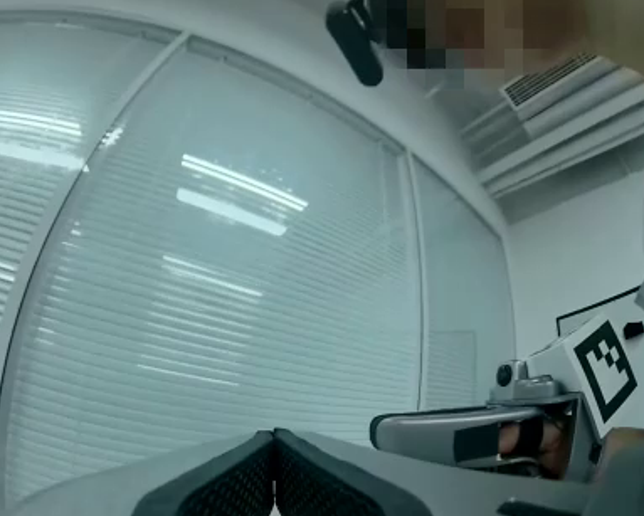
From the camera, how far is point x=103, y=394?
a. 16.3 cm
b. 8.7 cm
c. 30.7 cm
c

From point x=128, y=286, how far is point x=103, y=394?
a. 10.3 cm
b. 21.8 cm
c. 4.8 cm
b

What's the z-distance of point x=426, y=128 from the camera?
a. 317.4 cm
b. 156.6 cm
b

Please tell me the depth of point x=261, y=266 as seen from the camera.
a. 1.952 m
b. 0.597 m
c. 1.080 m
b

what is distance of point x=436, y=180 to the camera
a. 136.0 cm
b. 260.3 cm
a

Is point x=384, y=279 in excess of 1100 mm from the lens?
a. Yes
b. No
b

